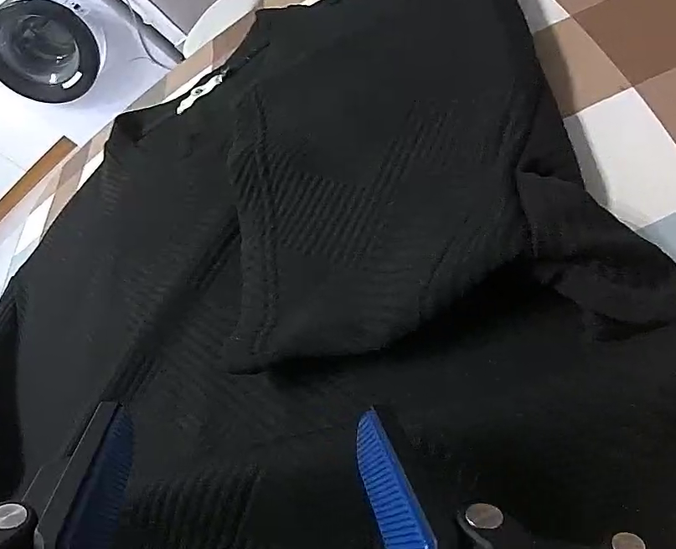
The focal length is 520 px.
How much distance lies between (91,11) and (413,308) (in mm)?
1999

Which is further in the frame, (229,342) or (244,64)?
(244,64)

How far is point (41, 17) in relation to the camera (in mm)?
1557

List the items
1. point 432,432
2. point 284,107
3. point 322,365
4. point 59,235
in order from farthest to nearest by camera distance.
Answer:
1. point 59,235
2. point 284,107
3. point 322,365
4. point 432,432

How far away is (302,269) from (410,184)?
66 mm

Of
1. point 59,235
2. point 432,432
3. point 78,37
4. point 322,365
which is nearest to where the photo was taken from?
point 432,432

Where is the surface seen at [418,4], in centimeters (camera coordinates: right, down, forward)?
(5.8, -16.9, 28.8)

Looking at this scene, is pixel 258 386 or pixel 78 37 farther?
pixel 78 37

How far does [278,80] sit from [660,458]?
0.322 meters

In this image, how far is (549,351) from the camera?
0.517ft

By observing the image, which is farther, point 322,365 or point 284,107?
point 284,107

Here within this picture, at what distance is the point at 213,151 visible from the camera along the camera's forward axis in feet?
1.142

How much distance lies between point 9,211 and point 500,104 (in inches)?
119.75

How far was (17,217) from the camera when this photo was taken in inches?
94.15

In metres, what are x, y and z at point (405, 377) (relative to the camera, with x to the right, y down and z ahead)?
(0.026, 0.038, 0.186)

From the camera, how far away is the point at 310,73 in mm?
324

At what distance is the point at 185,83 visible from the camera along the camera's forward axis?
1.548 feet

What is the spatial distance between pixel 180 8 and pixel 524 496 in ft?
5.451

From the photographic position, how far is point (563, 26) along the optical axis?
0.237m

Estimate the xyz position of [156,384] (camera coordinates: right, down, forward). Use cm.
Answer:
(-9.9, 6.1, 26.3)

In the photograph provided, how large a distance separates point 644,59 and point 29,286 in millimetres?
524

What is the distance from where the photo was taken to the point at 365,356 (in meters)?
0.204

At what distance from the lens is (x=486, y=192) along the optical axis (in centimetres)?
19.2
